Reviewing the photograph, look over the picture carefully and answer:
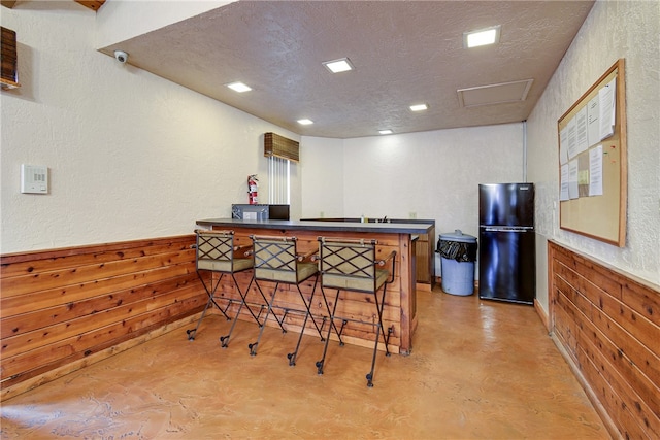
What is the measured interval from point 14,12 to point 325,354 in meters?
3.30

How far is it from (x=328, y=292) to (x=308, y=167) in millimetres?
2917

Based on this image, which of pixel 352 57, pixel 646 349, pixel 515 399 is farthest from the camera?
pixel 352 57

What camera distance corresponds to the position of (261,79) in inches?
113

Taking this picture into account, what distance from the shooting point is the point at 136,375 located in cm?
214

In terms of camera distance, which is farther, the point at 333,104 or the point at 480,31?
the point at 333,104

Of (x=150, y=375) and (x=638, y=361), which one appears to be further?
(x=150, y=375)

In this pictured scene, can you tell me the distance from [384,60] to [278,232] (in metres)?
1.88

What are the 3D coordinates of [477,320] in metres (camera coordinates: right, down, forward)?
(1.61, 1.10, 3.13)

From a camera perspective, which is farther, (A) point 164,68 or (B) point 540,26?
(A) point 164,68

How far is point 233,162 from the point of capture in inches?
145

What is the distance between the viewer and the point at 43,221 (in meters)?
2.09

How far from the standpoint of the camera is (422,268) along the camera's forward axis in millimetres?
4273

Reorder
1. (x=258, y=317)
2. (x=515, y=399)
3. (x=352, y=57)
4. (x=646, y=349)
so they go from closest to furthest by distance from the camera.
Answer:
(x=646, y=349) → (x=515, y=399) → (x=352, y=57) → (x=258, y=317)

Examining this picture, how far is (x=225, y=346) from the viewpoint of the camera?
257 centimetres

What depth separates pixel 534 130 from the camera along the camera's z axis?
11.6 feet

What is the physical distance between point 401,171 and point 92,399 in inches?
182

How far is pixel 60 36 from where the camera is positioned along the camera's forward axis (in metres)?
2.16

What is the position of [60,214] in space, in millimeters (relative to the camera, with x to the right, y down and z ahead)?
(-2041, -39, 2174)

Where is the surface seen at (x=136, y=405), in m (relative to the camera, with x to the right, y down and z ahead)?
(-1.22, 1.17, 1.82)

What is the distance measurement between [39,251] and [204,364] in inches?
56.4

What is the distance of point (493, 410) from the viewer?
5.71ft

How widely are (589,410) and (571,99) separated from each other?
7.01 feet
